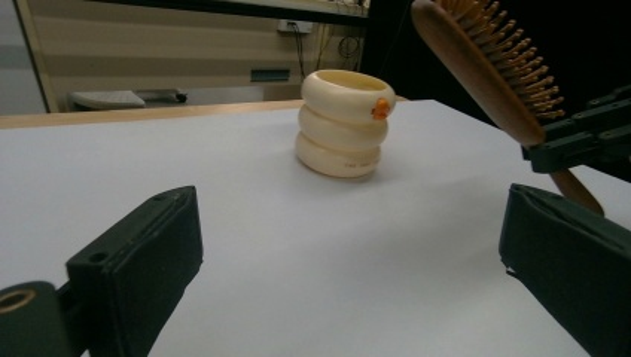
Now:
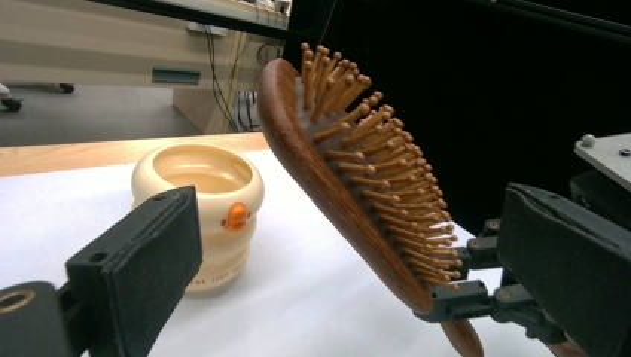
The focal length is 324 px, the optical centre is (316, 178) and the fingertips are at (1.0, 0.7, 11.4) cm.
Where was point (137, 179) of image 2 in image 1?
[309, 84]
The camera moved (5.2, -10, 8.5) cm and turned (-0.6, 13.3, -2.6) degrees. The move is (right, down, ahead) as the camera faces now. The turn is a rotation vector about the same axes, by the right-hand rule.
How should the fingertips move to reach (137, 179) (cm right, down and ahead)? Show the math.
Match in image 1: (309, 84)
Lens distortion: small
Without the rotation = (309, 84) rotated by (0.6, -13.3, 2.6) degrees = (236, 75)
Parallax in y = 75 - 179 = -104 px
Pixels from centre = 75 - 178 = -103 px
Depth = (focal length × move down - pixels from centre × move ahead) / parallax = (324 × (-10) - (-103) × 8.5) / (-104) = (-3240 - (-875.5)) / (-104) = -2364.5 / (-104) = 22.7 cm
Right of the camera = (x - centre x) × depth / focal length = (137 - 316) × 22.7 / 324 = -12.5 cm
Down from the camera = (y - centre y) × depth / focal length = (179 - 178) × 22.7 / 324 = 0.1 cm
Offset = (right, down, depth) - fingertips = (-12.5, 0.1, 22.7) - (1.0, 0.7, 11.4) = (-13.5, -0.6, 11.3) cm
If I closed now, would that point be between the fingertips? no
